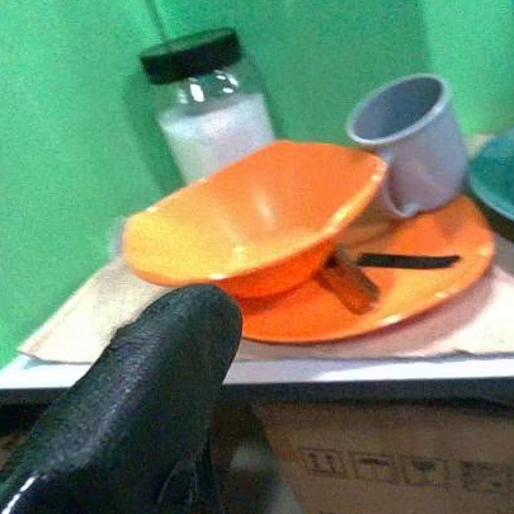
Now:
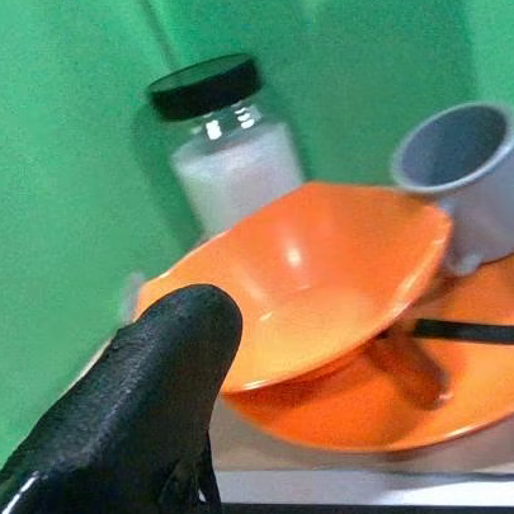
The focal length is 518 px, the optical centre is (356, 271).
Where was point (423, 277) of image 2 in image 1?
[360, 206]
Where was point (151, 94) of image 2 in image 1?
[143, 59]
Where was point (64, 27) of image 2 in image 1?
out of view
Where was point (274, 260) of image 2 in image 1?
[244, 205]
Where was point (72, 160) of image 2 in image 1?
[72, 113]
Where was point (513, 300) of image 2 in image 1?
[441, 238]
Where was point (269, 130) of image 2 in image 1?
[247, 97]
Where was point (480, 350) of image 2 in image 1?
[409, 274]
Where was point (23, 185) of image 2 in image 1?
[29, 130]
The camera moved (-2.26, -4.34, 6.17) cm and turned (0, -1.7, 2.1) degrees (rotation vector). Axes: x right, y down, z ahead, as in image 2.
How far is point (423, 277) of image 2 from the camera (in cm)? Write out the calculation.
Same point in image 1: (360, 206)
Lens distortion: small
Without the rotation = (360, 206) rotated by (0, 1.7, -2.1) degrees = (373, 206)
Disparity in y = 206 - 277 = -71 px
Pixels from centre = 206 - 271 = -65 px
Depth = (focal length · move down - pixels from centre · move ahead) / disparity = (518 · (-4.34) - (-65) · 6.17) / (-71) = (-2248.12 - (-401.05)) / (-71) = -1847.07 / (-71) = 26.0 cm
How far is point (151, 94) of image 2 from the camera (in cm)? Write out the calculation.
Same point in image 1: (143, 59)
Lens distortion: small
Without the rotation = (143, 59) rotated by (0, 1.7, -2.1) degrees = (153, 69)
Disparity in y = 69 - 94 = -25 px
Pixels from centre = 69 - 271 = -202 px
Depth = (focal length · move down - pixels from centre · move ahead) / disparity = (518 · (-4.34) - (-202) · 6.17) / (-25) = (-2248.12 - (-1246.34)) / (-25) = -1001.78 / (-25) = 40.1 cm
